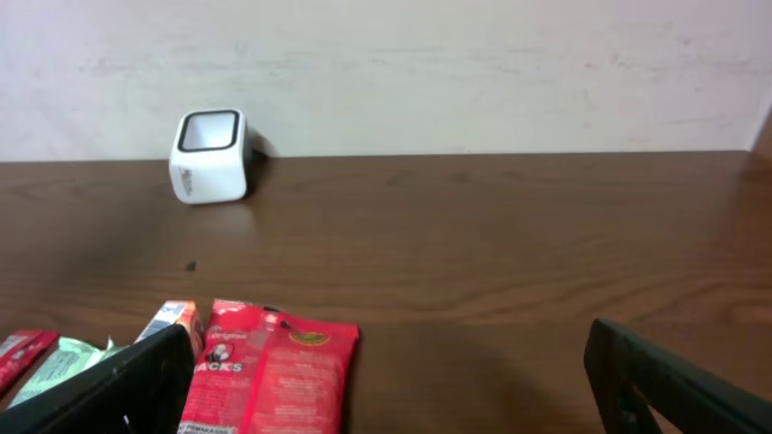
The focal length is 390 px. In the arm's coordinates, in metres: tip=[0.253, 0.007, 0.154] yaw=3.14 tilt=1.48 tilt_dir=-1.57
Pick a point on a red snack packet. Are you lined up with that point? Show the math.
Red snack packet: pixel (272, 367)
Where the gripper would land if lowered vertically: below the image
Offset right in the image ≈ -0.074 m
Offset up in the image ≈ 0.098 m
Image right, in the arm's axes = (cos(yaw), sin(yaw)) = (cos(3.14), sin(3.14)) = (-1.000, 0.002)
Image up, in the arm's axes = (-sin(yaw), cos(yaw)) = (-0.002, -1.000)
Move = offset right * image right + offset up * image up = -0.074 * (-1.000, 0.002) + 0.098 * (-0.002, -1.000) = (0.074, -0.098) m
Target = tip + move = (0.253, 0.007) + (0.074, -0.098) = (0.327, -0.091) m
Distance to move = sqrt(0.074^2 + (-0.098)^2) = 0.123 m
Lined up (within 0.02 m)? 0.123 >= 0.02, so no
